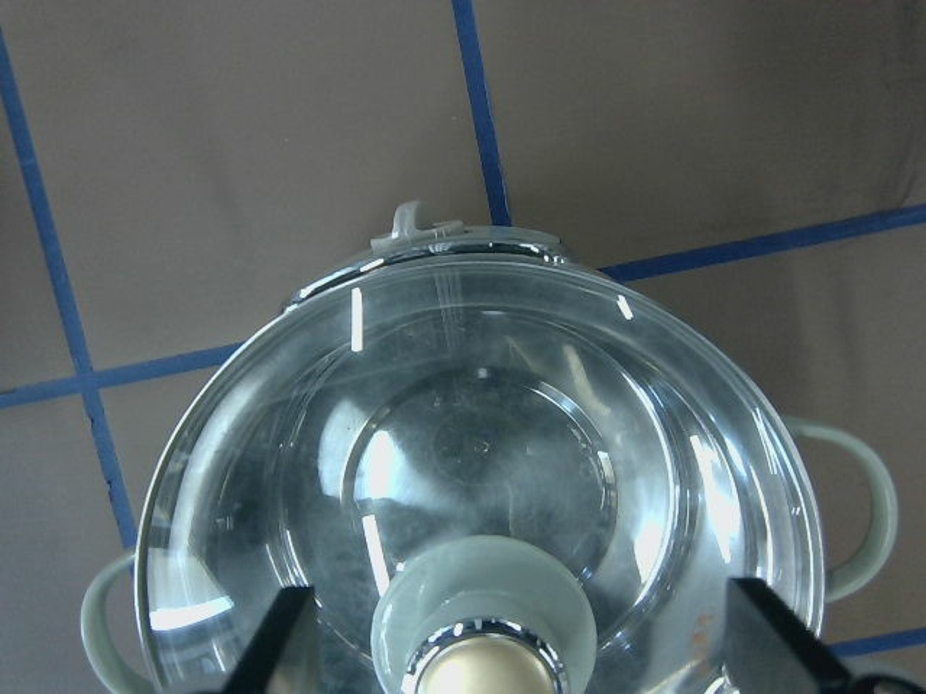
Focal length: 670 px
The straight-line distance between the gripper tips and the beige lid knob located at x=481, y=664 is 0.031 m.
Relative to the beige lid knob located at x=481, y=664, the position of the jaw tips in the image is higher.
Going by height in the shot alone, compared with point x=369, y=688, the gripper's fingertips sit higher.
